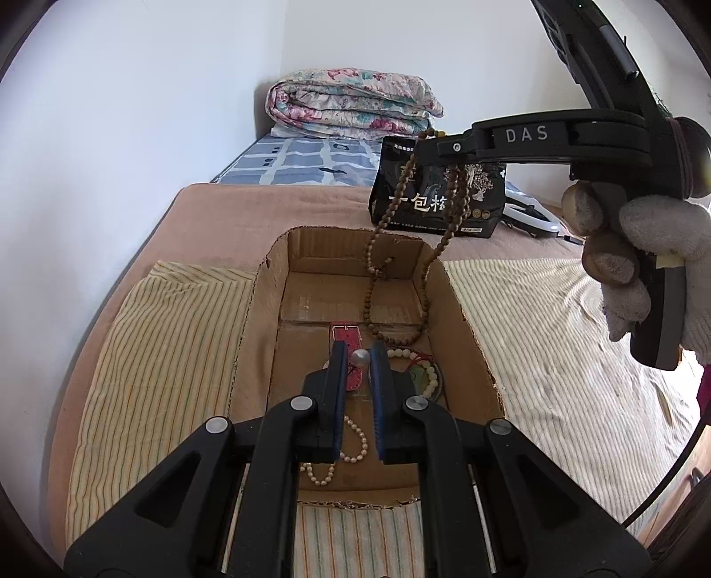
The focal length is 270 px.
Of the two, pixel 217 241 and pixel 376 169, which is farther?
pixel 376 169

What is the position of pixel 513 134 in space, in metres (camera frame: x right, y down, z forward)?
(0.063, -0.058, 0.085)

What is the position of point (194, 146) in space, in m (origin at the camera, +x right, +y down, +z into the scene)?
(-0.370, -0.304, 0.489)

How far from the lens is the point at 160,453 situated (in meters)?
0.145

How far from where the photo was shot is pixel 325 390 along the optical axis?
8.6 cm

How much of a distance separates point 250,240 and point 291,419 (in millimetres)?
354

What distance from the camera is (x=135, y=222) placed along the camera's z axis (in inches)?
12.84

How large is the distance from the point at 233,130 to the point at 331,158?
340 millimetres

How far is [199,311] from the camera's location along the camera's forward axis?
260mm

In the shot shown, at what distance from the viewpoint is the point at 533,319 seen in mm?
314

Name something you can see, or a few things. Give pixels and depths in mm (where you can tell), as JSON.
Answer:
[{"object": "long brown wooden bead necklace", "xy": [372, 285]}, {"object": "open cardboard box", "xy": [258, 320], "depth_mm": 213}, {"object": "folded floral quilt", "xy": [351, 102], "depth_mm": 948}, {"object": "pale bead bracelet", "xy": [422, 369]}, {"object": "red strap", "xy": [349, 336]}, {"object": "pearl necklace", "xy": [351, 449]}]

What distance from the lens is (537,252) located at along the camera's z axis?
18.34 inches

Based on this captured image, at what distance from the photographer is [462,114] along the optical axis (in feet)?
4.577

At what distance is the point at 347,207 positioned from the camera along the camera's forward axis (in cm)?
49.4

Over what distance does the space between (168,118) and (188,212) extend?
19.5 centimetres

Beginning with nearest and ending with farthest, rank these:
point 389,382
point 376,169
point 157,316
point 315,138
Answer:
point 389,382, point 157,316, point 376,169, point 315,138

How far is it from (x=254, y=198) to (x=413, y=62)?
139.8 cm

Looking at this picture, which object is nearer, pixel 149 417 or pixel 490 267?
pixel 149 417
